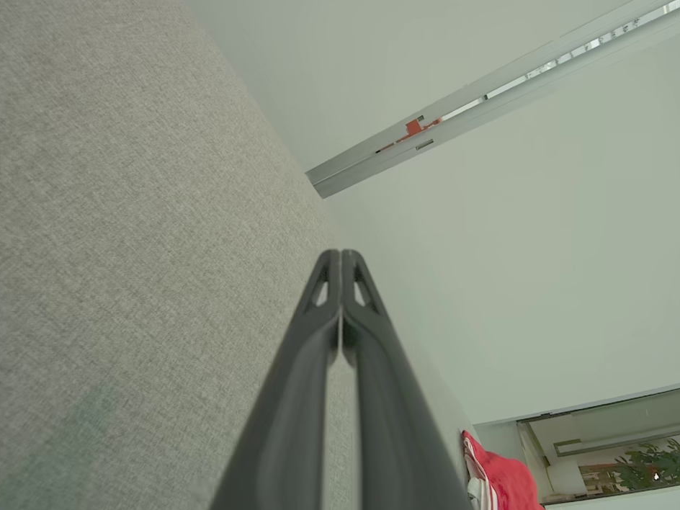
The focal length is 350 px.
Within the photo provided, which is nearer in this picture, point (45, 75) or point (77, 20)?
point (45, 75)

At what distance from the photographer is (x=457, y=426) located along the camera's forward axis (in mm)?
593

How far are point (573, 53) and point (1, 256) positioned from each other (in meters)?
0.769

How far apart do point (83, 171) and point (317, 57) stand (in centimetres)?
55.4

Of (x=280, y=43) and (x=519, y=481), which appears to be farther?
(x=280, y=43)

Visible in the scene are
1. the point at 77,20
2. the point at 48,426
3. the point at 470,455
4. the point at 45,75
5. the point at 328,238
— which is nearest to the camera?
the point at 48,426

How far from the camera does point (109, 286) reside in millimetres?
161

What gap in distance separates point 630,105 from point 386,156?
43.9 centimetres

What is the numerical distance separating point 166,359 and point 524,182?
73.2cm

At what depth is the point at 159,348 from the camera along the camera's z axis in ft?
0.566

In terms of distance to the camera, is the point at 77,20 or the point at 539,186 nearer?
the point at 77,20

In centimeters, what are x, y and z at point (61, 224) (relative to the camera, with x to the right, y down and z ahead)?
(-12.5, -1.4, 15.1)

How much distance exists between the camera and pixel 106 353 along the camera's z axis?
151mm

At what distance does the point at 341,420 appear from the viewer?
0.935 feet

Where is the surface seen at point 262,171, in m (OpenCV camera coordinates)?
(-0.071, -0.078, 0.320)

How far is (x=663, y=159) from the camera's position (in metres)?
0.656

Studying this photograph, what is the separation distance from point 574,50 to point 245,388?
0.715m

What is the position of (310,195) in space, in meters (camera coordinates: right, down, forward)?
(-0.033, -0.070, 0.405)

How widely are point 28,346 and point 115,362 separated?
0.034m

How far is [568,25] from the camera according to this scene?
55.2 cm

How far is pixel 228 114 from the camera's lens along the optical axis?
0.308m

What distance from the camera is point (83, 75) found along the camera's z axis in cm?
18.7

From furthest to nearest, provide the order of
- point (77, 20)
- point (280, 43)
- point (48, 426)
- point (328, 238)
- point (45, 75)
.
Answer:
point (280, 43) → point (328, 238) → point (77, 20) → point (45, 75) → point (48, 426)
